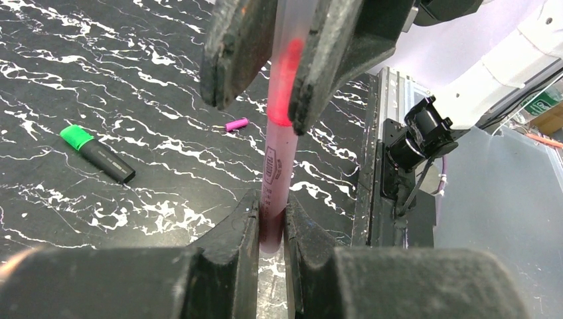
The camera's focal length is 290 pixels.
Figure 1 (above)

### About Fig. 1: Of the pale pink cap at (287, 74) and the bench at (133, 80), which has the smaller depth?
The pale pink cap.

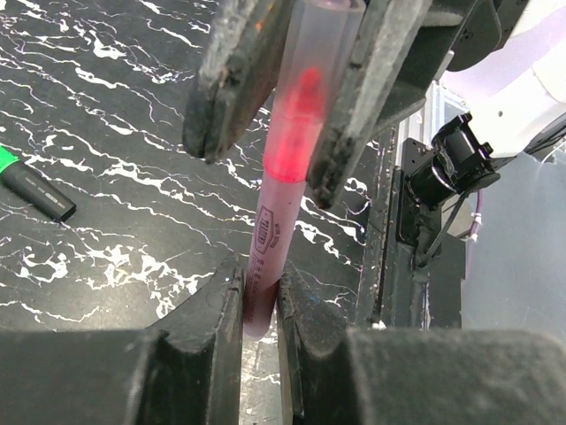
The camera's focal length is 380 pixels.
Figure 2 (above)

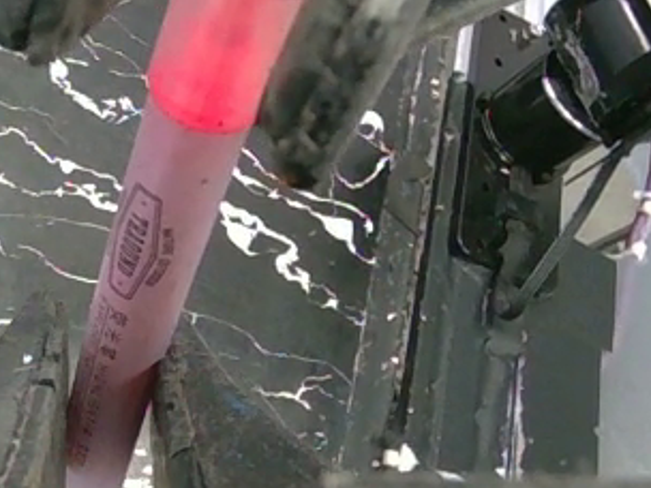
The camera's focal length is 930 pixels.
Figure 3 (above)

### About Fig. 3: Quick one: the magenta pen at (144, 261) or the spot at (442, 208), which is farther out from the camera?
The spot at (442, 208).

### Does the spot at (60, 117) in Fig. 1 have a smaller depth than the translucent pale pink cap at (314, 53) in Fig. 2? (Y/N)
N.

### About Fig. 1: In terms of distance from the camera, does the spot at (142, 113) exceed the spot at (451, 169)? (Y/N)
N.

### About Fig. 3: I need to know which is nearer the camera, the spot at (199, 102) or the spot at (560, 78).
The spot at (199, 102).

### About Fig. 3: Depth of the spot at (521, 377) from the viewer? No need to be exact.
0.54 meters.

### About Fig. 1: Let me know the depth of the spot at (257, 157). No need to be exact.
0.47 meters.

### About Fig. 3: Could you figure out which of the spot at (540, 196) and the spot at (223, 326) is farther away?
The spot at (540, 196).

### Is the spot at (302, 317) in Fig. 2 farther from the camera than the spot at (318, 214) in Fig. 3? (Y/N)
N.

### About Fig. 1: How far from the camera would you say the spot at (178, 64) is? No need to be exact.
0.53 meters.

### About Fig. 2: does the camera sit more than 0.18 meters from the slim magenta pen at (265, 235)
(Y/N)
N.

